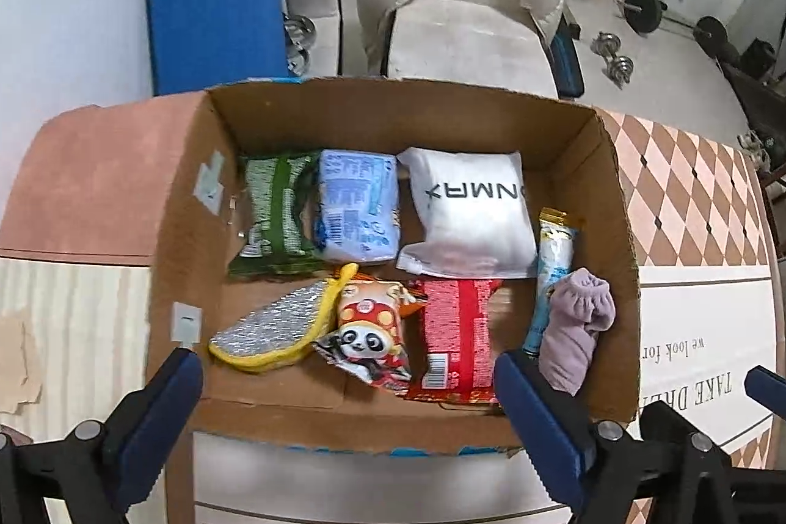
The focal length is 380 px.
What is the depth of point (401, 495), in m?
0.273
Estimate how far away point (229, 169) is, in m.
0.336
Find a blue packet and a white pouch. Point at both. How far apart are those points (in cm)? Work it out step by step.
Blue packet: pixel (355, 227), depth ≈ 30.1 cm
White pouch: pixel (471, 205), depth ≈ 28.0 cm
Gap in the image plane ≈ 9.1 cm
Depth gap = 30.1 − 28.0 = 2.1 cm
Distance = √(gap in the image plane² + depth gap²) = √(9.1² + 2.1²) = 9.3 cm
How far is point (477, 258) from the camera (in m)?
0.287
